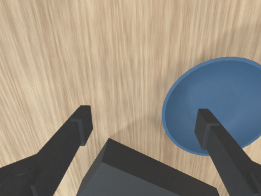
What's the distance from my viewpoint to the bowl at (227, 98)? 16.2 centimeters.
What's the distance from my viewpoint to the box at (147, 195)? 18.0 centimeters.
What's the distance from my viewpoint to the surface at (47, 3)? 14.5 centimeters.
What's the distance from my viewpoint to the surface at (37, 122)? 19.8 centimeters.
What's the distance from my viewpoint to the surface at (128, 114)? 18.4 centimeters.
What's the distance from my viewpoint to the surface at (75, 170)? 22.6 centimeters.
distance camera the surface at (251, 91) 15.3 centimeters.
